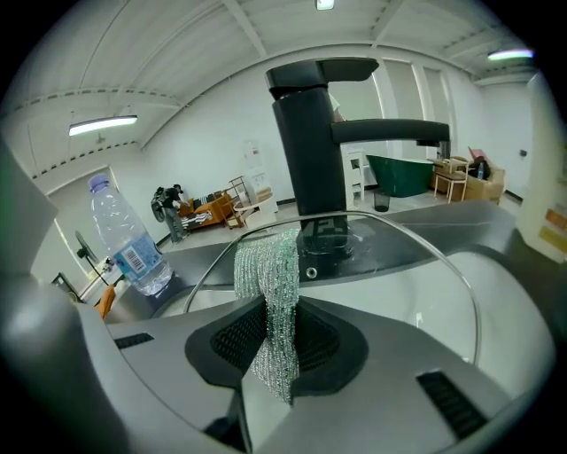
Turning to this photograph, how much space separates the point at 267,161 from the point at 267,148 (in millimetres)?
244

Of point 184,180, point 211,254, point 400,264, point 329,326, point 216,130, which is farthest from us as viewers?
point 184,180

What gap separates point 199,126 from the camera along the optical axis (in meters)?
2.06

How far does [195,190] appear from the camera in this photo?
279.7cm

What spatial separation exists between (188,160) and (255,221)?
7.353 feet

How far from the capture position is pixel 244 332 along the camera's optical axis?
0.07 meters

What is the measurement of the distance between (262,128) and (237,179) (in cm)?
108.6

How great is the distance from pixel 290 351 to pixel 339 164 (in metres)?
0.16

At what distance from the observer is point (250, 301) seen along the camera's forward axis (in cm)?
9.0

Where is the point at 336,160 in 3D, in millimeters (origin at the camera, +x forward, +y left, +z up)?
(95, -44, 56)

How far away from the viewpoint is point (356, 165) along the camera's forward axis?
1723 millimetres

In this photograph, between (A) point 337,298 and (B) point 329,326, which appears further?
(A) point 337,298

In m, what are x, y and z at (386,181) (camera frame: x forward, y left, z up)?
(1.704, -1.674, 0.773)

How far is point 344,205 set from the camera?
0.12 metres

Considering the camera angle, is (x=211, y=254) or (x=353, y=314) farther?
(x=211, y=254)

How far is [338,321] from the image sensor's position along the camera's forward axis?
6.3cm

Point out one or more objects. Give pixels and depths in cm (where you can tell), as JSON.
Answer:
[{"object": "blue cap", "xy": [98, 182]}, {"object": "squared matte black tap", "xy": [310, 133], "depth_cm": 8.8}]

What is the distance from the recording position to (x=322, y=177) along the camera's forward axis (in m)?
0.10
